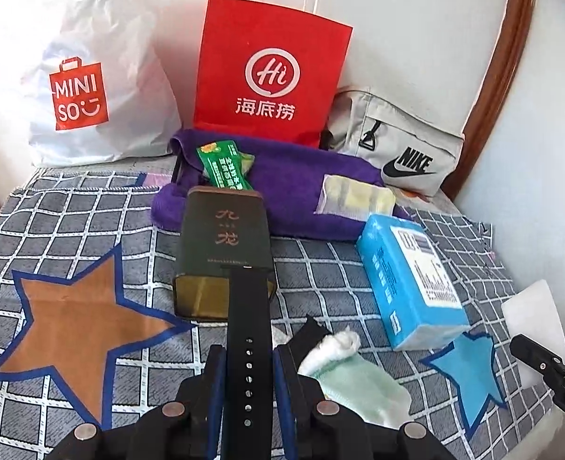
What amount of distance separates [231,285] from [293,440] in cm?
8.7

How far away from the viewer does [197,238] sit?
0.227 m

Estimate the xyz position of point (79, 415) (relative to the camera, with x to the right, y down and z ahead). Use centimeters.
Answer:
(-14.7, 12.9, 13.8)

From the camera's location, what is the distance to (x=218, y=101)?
16.99 inches

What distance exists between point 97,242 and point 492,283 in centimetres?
61.6

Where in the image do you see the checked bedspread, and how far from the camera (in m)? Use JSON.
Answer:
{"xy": [65, 424], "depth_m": 0.128}

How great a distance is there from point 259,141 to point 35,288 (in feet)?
1.299

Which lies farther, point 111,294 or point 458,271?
point 458,271

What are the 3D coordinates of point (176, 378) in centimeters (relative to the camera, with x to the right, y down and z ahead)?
(-8.1, 11.3, 19.0)

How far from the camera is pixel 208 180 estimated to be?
1.296 feet

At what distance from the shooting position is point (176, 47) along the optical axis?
429 millimetres

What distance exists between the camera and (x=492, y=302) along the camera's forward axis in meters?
0.390

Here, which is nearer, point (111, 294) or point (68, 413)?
point (68, 413)

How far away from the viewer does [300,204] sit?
40.8 cm

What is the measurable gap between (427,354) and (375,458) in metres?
0.270

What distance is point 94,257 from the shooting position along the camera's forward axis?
0.254m

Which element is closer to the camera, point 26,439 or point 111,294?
point 26,439

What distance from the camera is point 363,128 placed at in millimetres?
525
